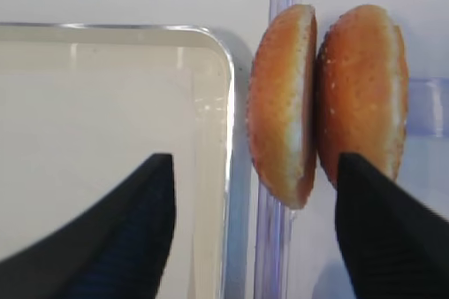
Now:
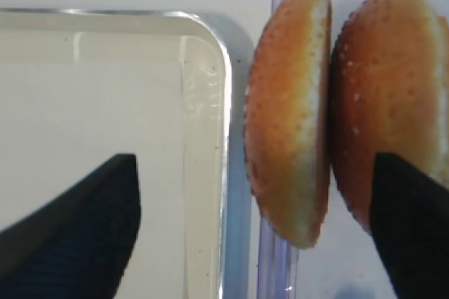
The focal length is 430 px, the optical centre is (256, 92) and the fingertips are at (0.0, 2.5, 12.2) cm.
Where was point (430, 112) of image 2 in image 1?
[385, 93]
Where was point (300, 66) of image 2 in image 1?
[290, 59]
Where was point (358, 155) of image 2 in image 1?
[334, 130]
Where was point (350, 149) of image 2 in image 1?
[328, 126]
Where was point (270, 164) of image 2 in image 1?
[267, 132]
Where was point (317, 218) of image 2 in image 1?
[303, 177]
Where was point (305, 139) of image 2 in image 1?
[293, 111]
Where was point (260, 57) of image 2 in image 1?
[260, 54]
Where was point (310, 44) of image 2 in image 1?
[298, 44]
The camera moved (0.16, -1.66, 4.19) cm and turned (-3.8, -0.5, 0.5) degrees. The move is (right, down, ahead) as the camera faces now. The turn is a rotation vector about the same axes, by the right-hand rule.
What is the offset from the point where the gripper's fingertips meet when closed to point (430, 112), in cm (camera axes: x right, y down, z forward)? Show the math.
Same point in image 1: (385, 93)
Lens distortion: small
Corrected for the turn = (385, 93) rotated by (3.8, 0.5, -0.5) degrees = (389, 63)
Parallax in y = 63 − 112 = -49 px
Pixels from centre = 63 − 92 = -29 px
Depth = (focal length × move down − pixels from centre × move ahead) / parallax = (430 × (-1.66) − (-29) × 4.19) / (-49) = (-713.8 − (-121.51)) / (-49) = -592.29 / (-49) = 12.1 cm
Right of the camera = (x − centre x) × depth / focal length = (430 − 256) × 12.1 / 430 = 4.9 cm
Down from the camera = (y − centre y) × depth / focal length = (112 − 92) × 12.1 / 430 = 0.6 cm
Offset = (right, down, depth) − fingertips = (4.9, 0.6, 12.1) − (0.0, 2.5, 12.2) = (4.9, -1.9, -0.1) cm
Would the fingertips close on that exact spot? no
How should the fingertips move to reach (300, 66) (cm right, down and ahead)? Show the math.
Same point in image 1: (290, 59)
Lens distortion: small
Corrected for the turn = (290, 59) rotated by (3.8, 0.5, -0.5) degrees = (294, 30)
Parallax in y = 30 − 66 = -36 px
Pixels from centre = 30 − 92 = -62 px
Depth = (focal length × move down − pixels from centre × move ahead) / parallax = (430 × (-1.66) − (-62) × 4.19) / (-36) = (-713.8 − (-259.78)) / (-36) = -454.02 / (-36) = 12.6 cm
Right of the camera = (x − centre x) × depth / focal length = (300 − 256) × 12.6 / 430 = 1.3 cm
Down from the camera = (y − centre y) × depth / focal length = (66 − 92) × 12.6 / 430 = -0.8 cm
Offset = (right, down, depth) − fingertips = (1.3, -0.8, 12.6) − (0.0, 2.5, 12.2) = (1.3, -3.3, 0.4) cm
Would the fingertips close on that exact spot? no
